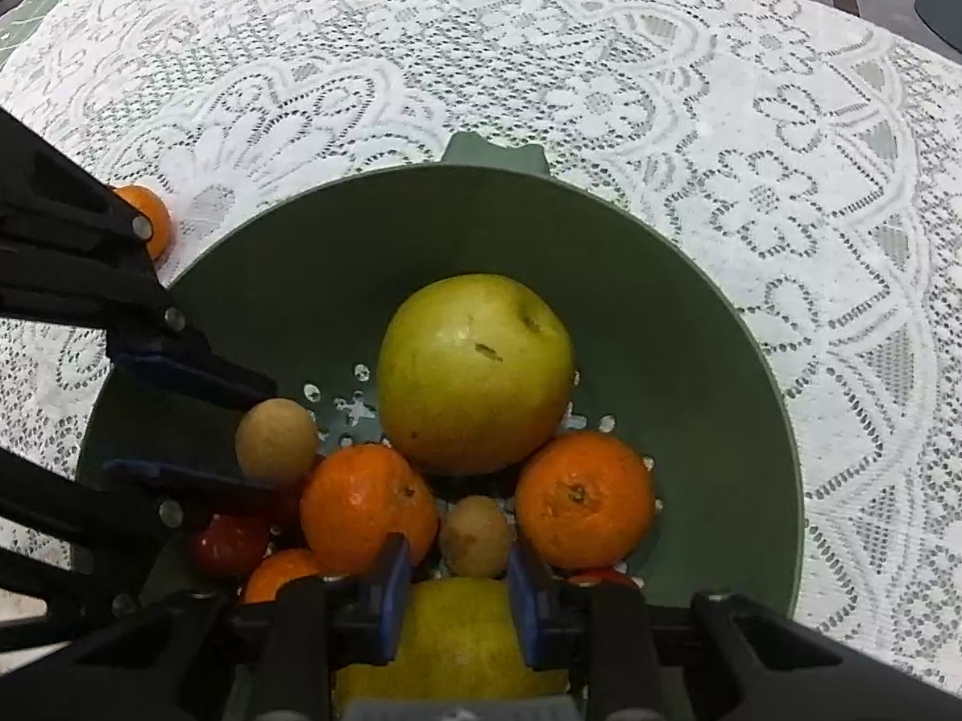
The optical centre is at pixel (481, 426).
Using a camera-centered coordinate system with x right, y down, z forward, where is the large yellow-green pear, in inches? (0.2, -0.6, 6.7)
